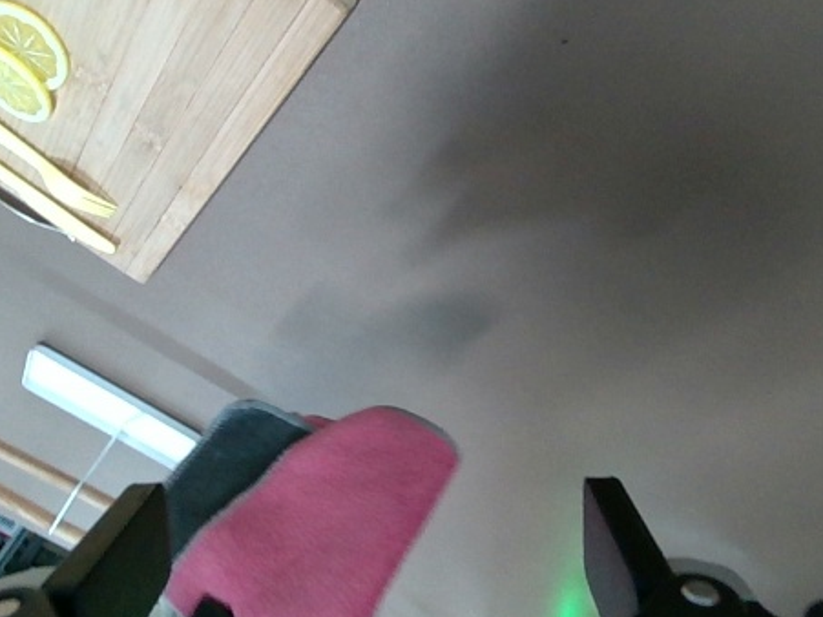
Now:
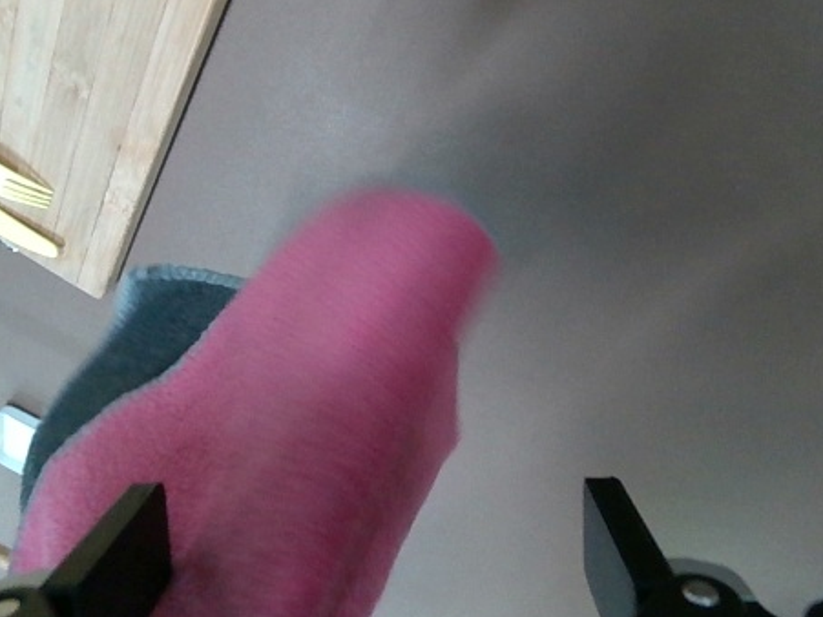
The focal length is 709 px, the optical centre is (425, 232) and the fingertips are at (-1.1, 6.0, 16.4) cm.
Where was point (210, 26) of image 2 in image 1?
[266, 122]
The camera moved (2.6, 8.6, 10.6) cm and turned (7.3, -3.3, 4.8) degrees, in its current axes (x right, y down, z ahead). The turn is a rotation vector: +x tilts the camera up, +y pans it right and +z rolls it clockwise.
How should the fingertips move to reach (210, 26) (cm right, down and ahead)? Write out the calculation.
In image 1: (266, 122)
Lens distortion: small
Without the rotation = (266, 122) rotated by (-7.3, 3.3, -4.8) degrees = (305, 225)
Shift in y = 225 − 26 = 199 px
Pixels from centre = 225 − 232 = -7 px
Depth = (focal length × move down − pixels from centre × move ahead) ÷ shift = (709 × 8.6 − (-7) × 10.6) ÷ 199 = (6097.4 − (-74.2)) ÷ 199 = 6171.6 ÷ 199 = 31.0 cm
Right of the camera = (x − centre x) × depth ÷ focal length = (210 − 425) × 31.0 ÷ 709 = -9.4 cm
Down from the camera = (y − centre y) × depth ÷ focal length = (26 − 232) × 31.0 ÷ 709 = -9.0 cm
From the fingertips = (right, down, depth) − fingertips = (-9.4, -9.0, 31.0) − (-1.1, 6.0, 16.4) = (-8.3, -15.0, 14.6) cm
Would closing now pinch that exact spot? no
